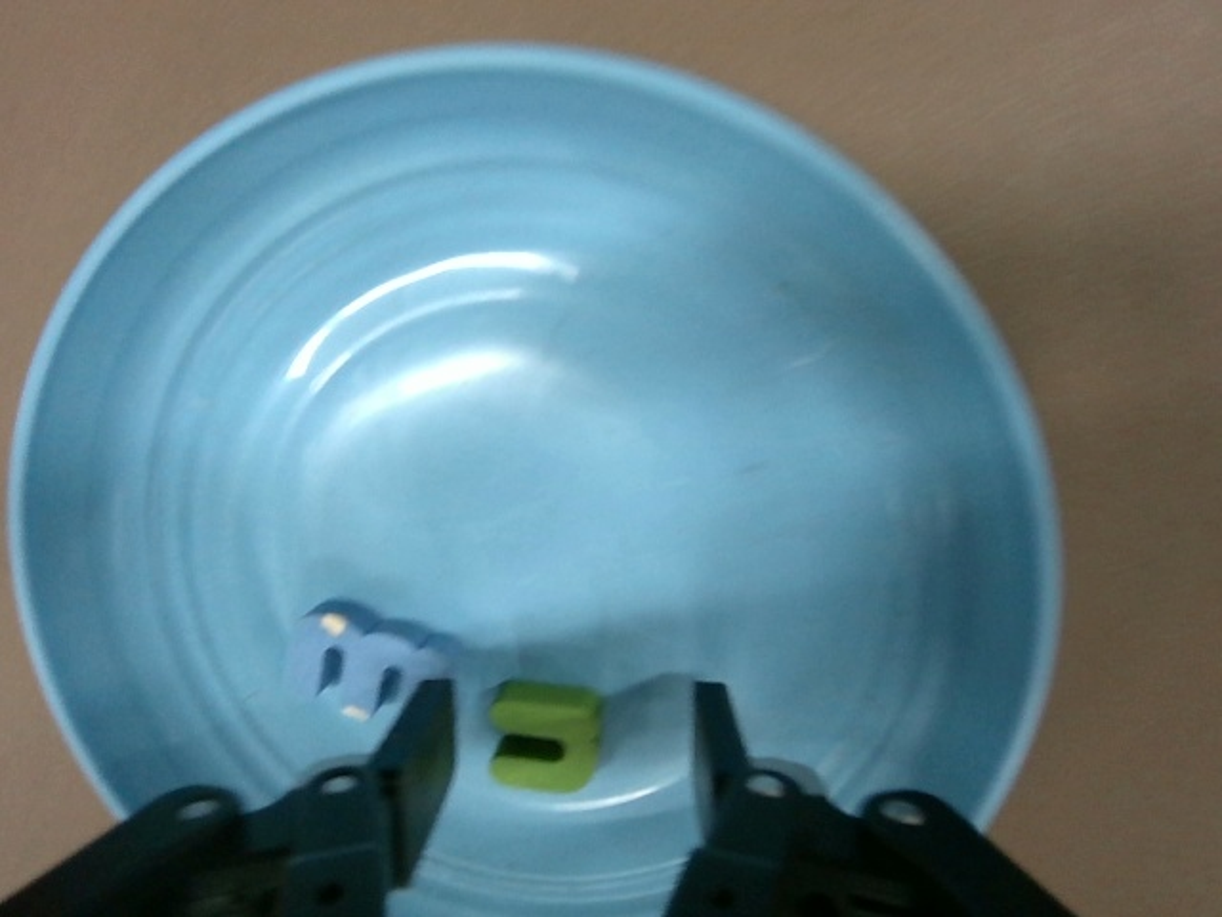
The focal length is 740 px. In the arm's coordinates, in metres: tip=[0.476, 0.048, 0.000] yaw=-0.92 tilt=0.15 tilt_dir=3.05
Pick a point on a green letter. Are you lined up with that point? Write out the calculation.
Green letter: at (548, 734)
Spot straight below the gripper: (570, 746)
Gap right in the picture ≈ -0.004 m
Gap up in the picture ≈ 0.007 m
Picture right, in the arm's axes = (cos(yaw), sin(yaw)) = (cos(-0.92), sin(-0.92)) = (0.606, -0.796)
Picture up, in the arm's axes = (-sin(yaw), cos(yaw)) = (0.796, 0.606)
Move = gap right * picture right + gap up * picture up = -0.004 * (0.606, -0.796) + 0.007 * (0.796, 0.606) = (0.003, 0.007) m
Goal = tip + move = (0.476, 0.048) + (0.003, 0.007) = (0.479, 0.055) m
Distance to move = sqrt(0.003^2 + 0.007^2) = 0.008 m
Lined up (within 0.02 m)? 0.008 < 0.02, so yes
